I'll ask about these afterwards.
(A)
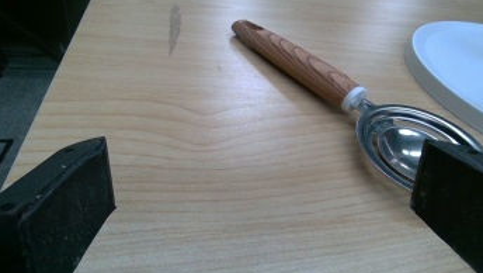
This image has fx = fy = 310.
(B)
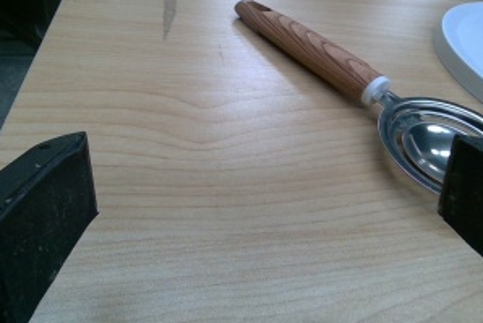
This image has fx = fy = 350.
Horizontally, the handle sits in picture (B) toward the right.
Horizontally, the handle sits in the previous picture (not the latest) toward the right.
